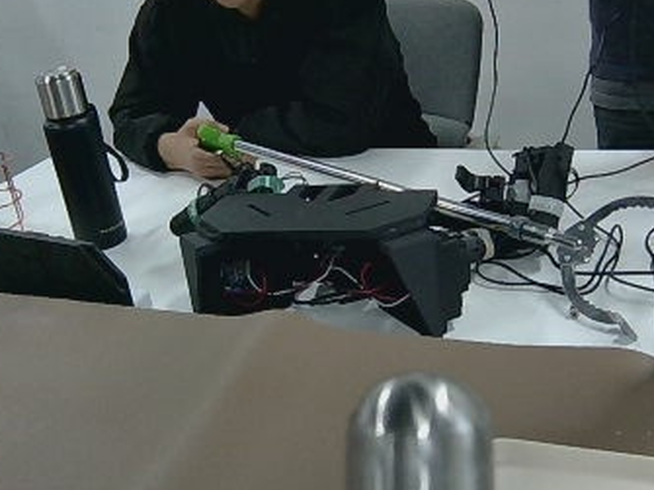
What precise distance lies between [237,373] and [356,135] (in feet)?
2.580

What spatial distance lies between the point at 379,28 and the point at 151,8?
395 mm

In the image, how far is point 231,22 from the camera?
1.475m

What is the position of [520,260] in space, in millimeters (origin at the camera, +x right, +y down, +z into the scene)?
(225, 18, 1046)

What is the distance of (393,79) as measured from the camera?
1.509 m

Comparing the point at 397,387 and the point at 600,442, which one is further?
the point at 600,442

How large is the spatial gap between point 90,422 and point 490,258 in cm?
53.3

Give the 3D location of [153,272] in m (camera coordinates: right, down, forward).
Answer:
(-0.224, 0.035, 1.170)

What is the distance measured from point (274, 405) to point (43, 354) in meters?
0.243

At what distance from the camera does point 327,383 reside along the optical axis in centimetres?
68.4

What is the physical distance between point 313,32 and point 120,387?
33.92 inches

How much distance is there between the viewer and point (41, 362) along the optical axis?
2.566ft

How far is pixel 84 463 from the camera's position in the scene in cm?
63.9

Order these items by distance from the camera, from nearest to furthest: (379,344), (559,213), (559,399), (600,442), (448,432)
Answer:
1. (448,432)
2. (600,442)
3. (559,399)
4. (379,344)
5. (559,213)

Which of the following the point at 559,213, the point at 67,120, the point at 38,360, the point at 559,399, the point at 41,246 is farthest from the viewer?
the point at 67,120

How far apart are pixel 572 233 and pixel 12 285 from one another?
0.599m

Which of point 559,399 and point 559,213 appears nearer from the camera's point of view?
point 559,399

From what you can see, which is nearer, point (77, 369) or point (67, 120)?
point (77, 369)

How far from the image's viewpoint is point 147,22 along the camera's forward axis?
155.3 cm

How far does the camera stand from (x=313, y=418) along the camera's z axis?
645mm

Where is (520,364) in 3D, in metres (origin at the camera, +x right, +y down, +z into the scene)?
(0.143, 0.088, 0.666)

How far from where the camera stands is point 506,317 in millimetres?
941

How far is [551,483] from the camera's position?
546 mm
